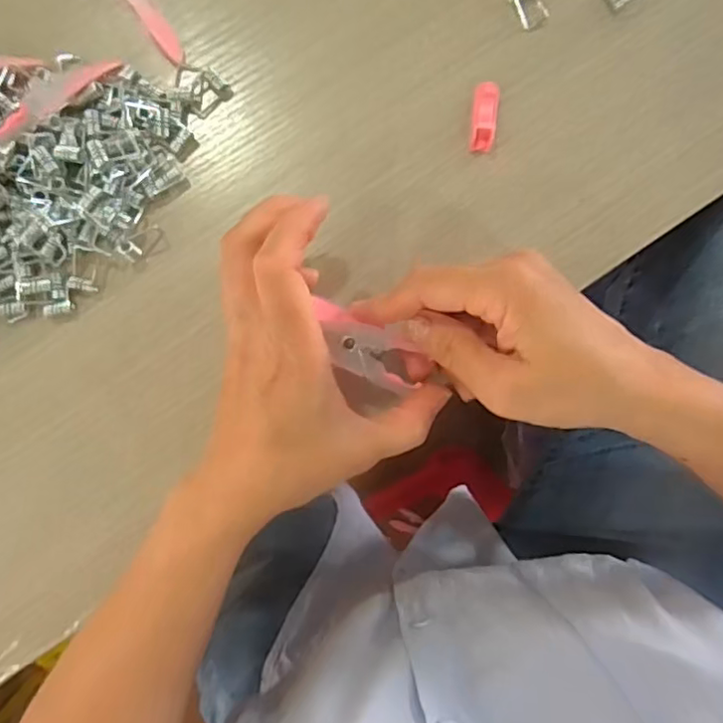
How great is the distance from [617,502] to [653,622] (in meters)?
0.143

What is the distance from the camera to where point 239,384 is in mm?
265

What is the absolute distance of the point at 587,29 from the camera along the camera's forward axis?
0.327m

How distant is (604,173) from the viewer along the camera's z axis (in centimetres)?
32.3

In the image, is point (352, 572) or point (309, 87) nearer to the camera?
point (309, 87)

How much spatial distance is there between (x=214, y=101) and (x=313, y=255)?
9.8cm

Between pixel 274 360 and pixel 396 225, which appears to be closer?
pixel 274 360

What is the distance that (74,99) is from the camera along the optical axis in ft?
1.036

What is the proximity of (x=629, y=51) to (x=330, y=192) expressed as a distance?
0.176 meters

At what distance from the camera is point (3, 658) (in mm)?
303

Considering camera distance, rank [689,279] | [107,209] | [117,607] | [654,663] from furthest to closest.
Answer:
[689,279] → [107,209] → [117,607] → [654,663]

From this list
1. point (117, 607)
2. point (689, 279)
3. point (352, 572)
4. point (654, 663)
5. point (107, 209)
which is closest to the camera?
point (654, 663)

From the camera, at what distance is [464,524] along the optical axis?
472mm

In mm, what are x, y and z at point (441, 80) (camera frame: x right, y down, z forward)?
(42, -149, 325)

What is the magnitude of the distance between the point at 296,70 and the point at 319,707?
0.312 metres

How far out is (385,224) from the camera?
32.2 centimetres

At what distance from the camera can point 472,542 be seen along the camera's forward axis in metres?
0.459

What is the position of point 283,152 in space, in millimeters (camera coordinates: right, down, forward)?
(-41, -110, 325)

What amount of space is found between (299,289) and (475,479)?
0.761 meters

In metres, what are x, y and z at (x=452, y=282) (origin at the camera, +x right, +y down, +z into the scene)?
(0.038, -0.032, 0.254)

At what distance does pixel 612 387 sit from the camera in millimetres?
244

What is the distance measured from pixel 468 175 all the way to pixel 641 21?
0.124 m

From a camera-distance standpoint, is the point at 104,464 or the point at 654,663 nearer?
the point at 654,663
